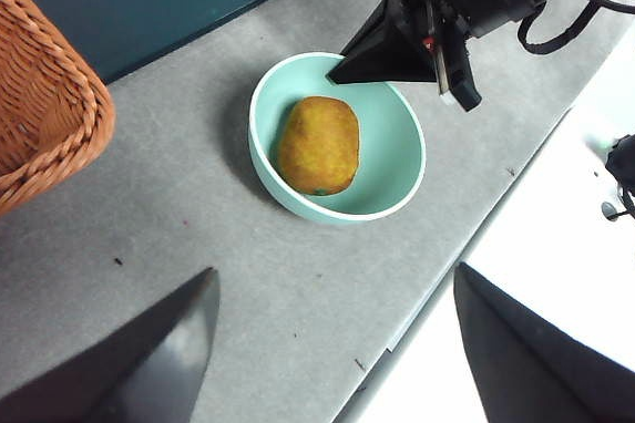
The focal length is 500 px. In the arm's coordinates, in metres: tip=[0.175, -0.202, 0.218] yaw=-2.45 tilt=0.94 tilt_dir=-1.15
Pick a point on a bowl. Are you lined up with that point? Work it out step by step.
Bowl: at (392, 150)
Going straight down, the gripper lands at: (221, 382)
Gap right in the image ~ 0.098 m
Gap up in the image ~ 0.150 m
Image right, in the arm's axes = (cos(yaw), sin(yaw)) = (cos(-2.45), sin(-2.45)) = (-0.770, -0.638)
Image up, in the arm's axes = (-sin(yaw), cos(yaw)) = (0.638, -0.770)
Move = gap right * image right + gap up * image up = 0.098 * (-0.770, -0.638) + 0.150 * (0.638, -0.770) = (0.020, -0.178) m
New position = tip + move = (0.175, -0.202) + (0.020, -0.178) = (0.195, -0.380) m
Distance to move = sqrt(0.020**2 + (-0.178)**2) = 0.179 m
Lined up (within 0.02 m)? 0.179 >= 0.02, so no
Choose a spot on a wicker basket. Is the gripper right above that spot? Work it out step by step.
Wicker basket: at (45, 114)
Going straight down, the gripper lands at: (221, 382)
Gap right in the image ~ -0.116 m
Gap up in the image ~ 0.125 m
Image right, in the arm's axes = (cos(yaw), sin(yaw)) = (cos(-2.45), sin(-2.45)) = (-0.770, -0.638)
Image up, in the arm's axes = (-sin(yaw), cos(yaw)) = (0.638, -0.770)
Move = gap right * image right + gap up * image up = -0.116 * (-0.770, -0.638) + 0.125 * (0.638, -0.770) = (0.169, -0.022) m
New position = tip + move = (0.175, -0.202) + (0.169, -0.022) = (0.344, -0.224) m
Distance to move = sqrt(0.169**2 + (-0.022)**2) = 0.170 m
Lined up (within 0.02 m)? 0.170 >= 0.02, so no
